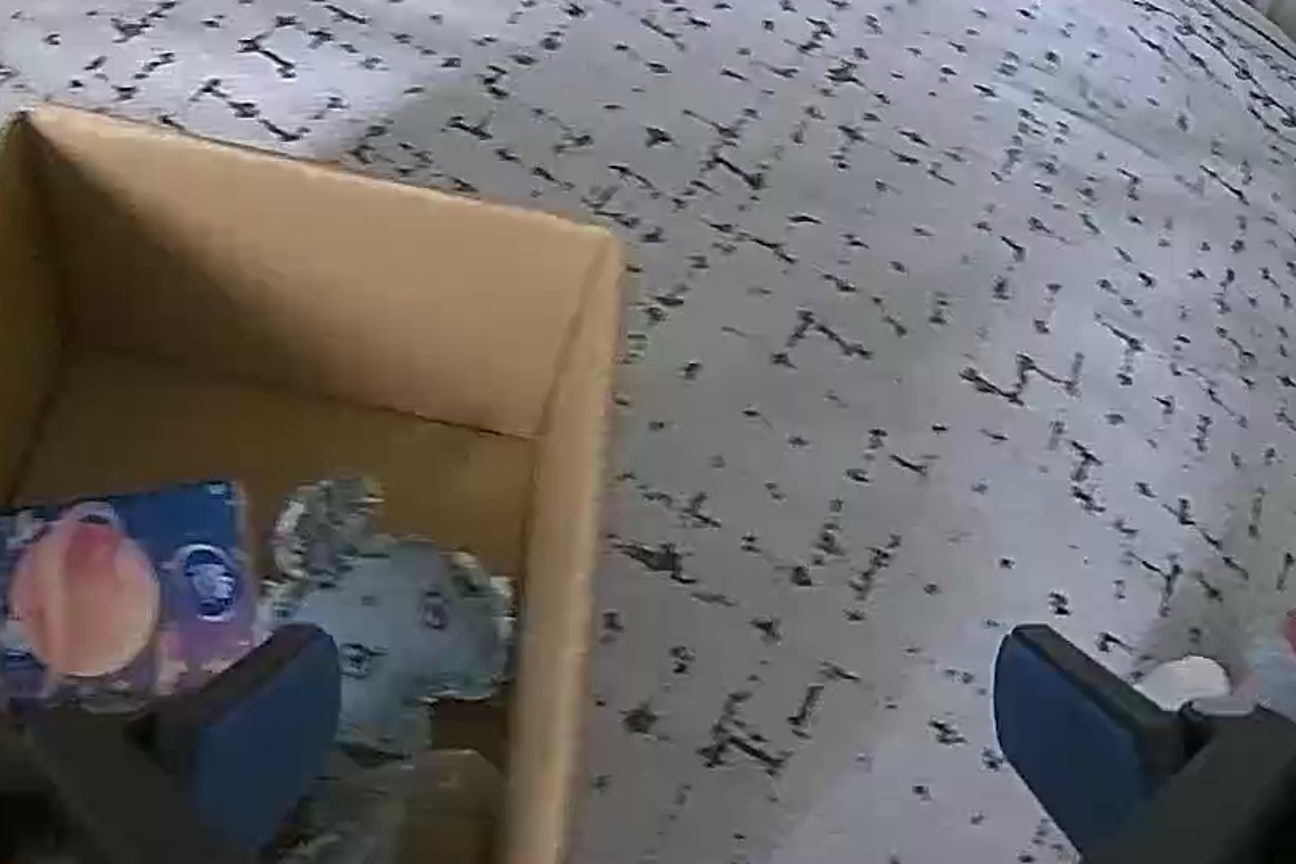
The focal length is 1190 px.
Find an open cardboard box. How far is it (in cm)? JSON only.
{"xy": [581, 506], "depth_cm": 23.3}
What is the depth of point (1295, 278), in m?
0.509
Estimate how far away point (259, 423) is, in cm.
30.7
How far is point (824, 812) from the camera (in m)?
0.295
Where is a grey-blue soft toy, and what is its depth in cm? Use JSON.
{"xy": [405, 627], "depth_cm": 26.4}
